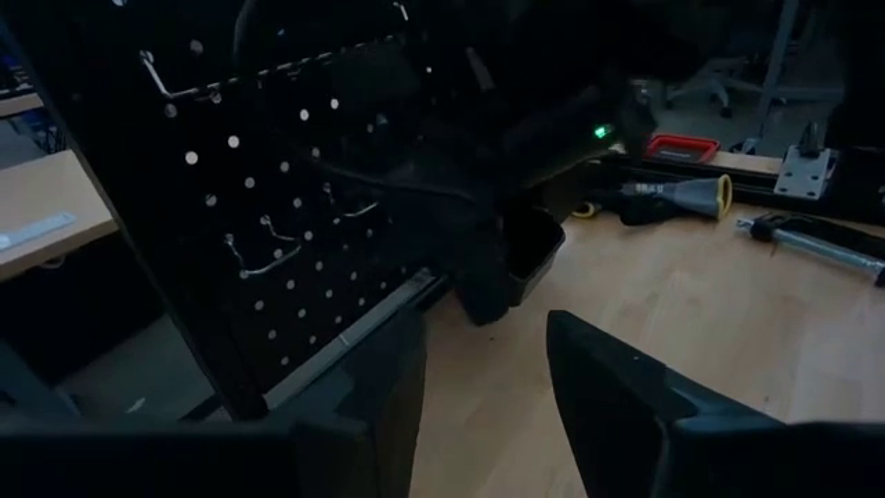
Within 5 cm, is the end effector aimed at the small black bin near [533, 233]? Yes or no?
No.
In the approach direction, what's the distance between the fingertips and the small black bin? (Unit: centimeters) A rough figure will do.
33 cm.
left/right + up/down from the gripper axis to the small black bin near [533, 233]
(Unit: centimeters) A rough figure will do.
Right: 8 cm / down: 8 cm.
